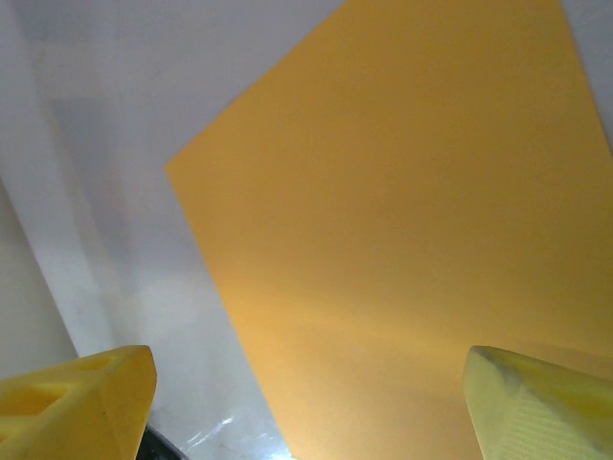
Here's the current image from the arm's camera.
* **est. distance the surface at x=36, y=137 to the surface at x=510, y=294 (m):** 0.454
* **depth to the surface at x=510, y=294 (m):** 0.107
* **the surface at x=36, y=137 depth (from camera) (m):** 0.388
* **spatial distance the surface at x=420, y=31 to the surface at x=549, y=287 (m):** 0.076
* **camera depth of the surface at x=483, y=322 (m):** 0.116
* **the surface at x=119, y=126 camera distance (m):** 0.245
* **greater camera distance (the surface at x=420, y=31, the surface at x=67, y=109):** surface at x=67, y=109
* **the surface at x=549, y=287 camera depth (m):** 0.099
